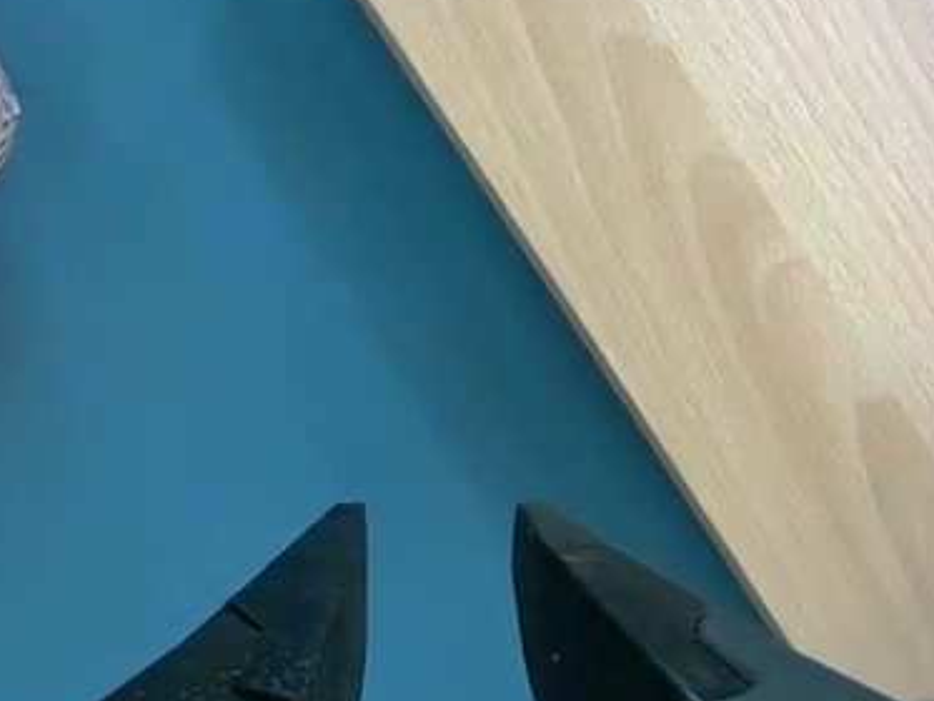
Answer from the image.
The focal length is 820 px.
Which sideways move, left or right, gets the gripper away from the wooden board near (x=827, y=161)? Answer in JSON. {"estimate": "left"}
If the camera-carrying gripper advances 3.2 in, do the fingertips travel past the point even with the wooden board near (x=827, y=161)? Answer in JSON. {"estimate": false}
Considering only down and up in the image, which one backs the gripper off from the wooden board near (x=827, y=161)? Answer in JSON. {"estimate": "down"}
